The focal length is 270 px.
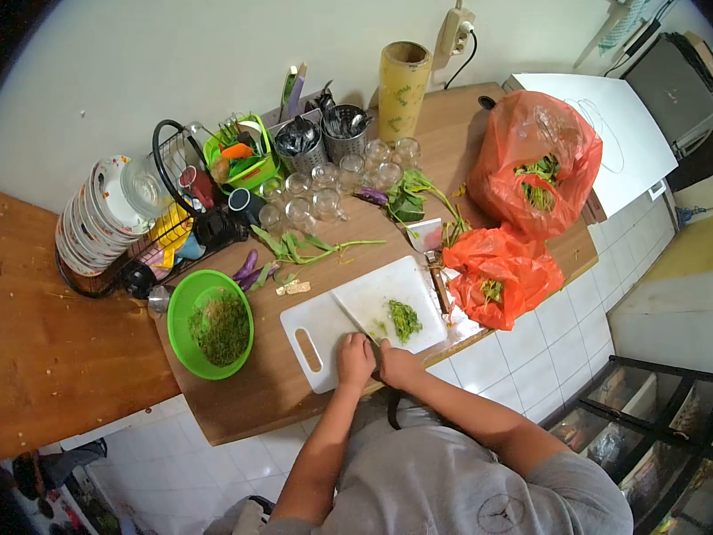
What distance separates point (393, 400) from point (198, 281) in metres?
0.589

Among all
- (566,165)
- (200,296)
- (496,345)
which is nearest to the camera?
(566,165)

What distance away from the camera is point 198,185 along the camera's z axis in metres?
0.631

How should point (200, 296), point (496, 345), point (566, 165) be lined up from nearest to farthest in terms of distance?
1. point (566, 165)
2. point (200, 296)
3. point (496, 345)

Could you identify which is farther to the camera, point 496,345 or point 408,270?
point 496,345

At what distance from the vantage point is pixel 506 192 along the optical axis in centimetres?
51.2

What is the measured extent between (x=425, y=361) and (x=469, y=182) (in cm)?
48.7

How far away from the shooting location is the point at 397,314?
2.121 feet

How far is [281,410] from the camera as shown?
0.634 m

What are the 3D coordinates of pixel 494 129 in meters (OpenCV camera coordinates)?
(0.348, -0.362, 0.575)

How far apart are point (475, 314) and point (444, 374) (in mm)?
830

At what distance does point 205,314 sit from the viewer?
26.22 inches

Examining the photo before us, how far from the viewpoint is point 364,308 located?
0.662m

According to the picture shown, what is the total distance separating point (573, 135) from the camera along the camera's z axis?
48.4cm

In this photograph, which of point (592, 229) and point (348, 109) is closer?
point (348, 109)

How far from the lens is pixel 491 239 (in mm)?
547

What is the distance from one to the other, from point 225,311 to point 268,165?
1.265ft

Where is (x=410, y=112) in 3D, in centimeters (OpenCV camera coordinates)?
(11.8, -36.1, 55.2)

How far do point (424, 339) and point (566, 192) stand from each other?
55.3 cm

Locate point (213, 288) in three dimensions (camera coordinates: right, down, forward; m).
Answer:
(-0.391, 0.053, 0.673)

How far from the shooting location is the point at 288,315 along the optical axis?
67.5cm

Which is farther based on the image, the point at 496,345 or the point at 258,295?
the point at 496,345

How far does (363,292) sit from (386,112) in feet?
1.446
